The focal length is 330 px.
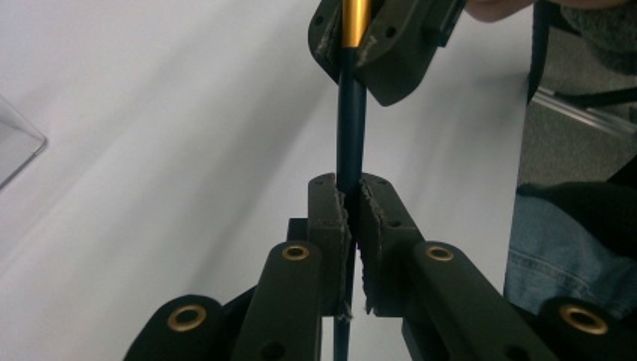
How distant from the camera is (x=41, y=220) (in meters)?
0.19

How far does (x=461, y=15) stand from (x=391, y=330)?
305mm

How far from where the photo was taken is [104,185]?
200 mm

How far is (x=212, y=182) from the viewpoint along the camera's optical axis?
0.21 metres

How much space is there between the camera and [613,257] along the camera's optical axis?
1.002 feet

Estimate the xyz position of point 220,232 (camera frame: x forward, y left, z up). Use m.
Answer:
(0.197, 0.060, -0.031)

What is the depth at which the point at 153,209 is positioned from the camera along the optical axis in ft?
0.65

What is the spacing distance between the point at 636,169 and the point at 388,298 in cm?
46.0

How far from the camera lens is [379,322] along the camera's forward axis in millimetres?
186

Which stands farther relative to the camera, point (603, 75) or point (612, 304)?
point (603, 75)

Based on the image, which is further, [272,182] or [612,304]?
[612,304]

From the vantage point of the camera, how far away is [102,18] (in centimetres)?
26.2

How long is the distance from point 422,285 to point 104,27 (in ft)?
1.01

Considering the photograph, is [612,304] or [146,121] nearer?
[146,121]

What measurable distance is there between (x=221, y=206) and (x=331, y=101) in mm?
116

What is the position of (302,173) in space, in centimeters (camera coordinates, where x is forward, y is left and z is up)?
(22.3, 1.1, 0.5)

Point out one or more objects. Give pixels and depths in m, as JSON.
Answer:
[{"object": "gold ferrule", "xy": [353, 23], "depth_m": 0.074}]

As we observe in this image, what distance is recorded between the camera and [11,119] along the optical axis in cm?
21.0
